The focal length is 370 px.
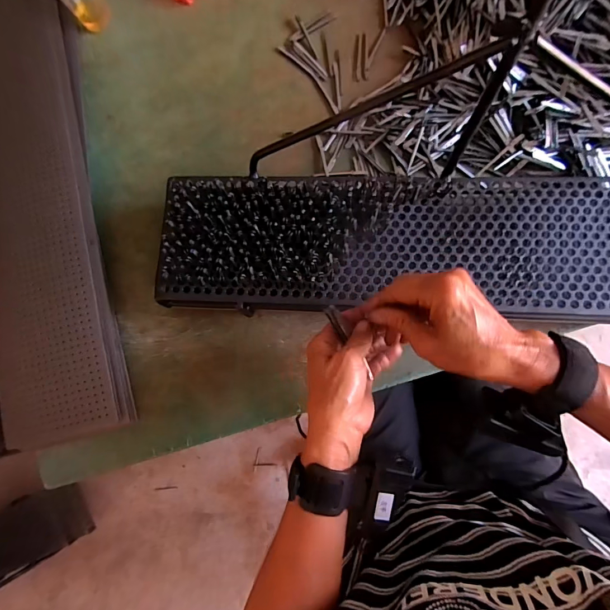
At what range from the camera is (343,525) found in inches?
11.61

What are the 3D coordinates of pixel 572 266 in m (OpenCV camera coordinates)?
(0.262, -0.036, 0.373)

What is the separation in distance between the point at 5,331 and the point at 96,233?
0.159 metres

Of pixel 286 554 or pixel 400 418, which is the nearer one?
pixel 286 554

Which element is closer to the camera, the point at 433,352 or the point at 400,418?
the point at 433,352

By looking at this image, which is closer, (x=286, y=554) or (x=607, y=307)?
(x=286, y=554)

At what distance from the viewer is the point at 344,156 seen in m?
0.480

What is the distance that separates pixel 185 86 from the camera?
20.42 inches

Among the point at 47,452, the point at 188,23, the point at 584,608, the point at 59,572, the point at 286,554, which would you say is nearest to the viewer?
the point at 584,608

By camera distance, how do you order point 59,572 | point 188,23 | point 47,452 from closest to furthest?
point 47,452, point 188,23, point 59,572

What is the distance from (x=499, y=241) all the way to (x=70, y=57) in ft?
2.030

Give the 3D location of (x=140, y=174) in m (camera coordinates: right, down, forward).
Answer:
(-0.220, -0.172, 0.499)

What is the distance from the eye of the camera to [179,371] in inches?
17.65

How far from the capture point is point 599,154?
43.2 centimetres

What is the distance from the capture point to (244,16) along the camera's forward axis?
1.721 ft

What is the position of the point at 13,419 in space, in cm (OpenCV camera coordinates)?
(-34.4, 13.6, 42.4)

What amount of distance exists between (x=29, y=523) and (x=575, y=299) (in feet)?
3.797

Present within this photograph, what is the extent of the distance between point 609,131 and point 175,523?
3.715 feet

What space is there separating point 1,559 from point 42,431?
0.737 meters

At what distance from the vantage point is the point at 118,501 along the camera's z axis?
95.1cm

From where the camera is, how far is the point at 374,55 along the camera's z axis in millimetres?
499

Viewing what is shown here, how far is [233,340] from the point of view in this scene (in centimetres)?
45.2

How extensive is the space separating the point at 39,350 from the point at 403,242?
0.432m
